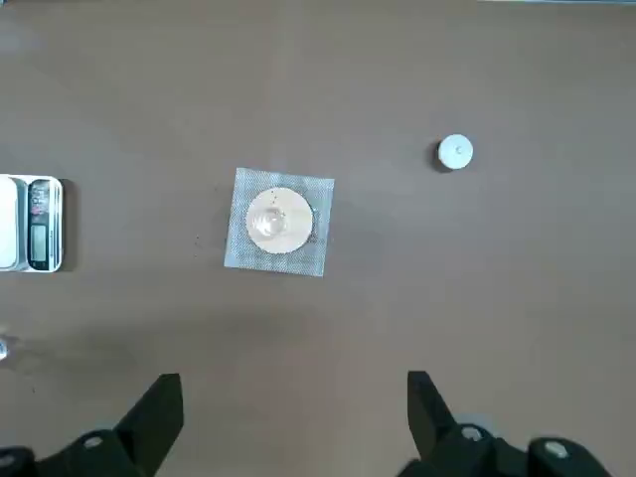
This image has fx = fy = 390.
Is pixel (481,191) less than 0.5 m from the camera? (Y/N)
N
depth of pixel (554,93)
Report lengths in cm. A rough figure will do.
Close to 60 cm.
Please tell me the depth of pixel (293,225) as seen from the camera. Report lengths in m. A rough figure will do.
The depth is 0.48 m.
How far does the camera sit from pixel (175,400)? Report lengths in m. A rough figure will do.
Roughly 0.14 m.
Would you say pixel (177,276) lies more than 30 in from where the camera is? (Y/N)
N
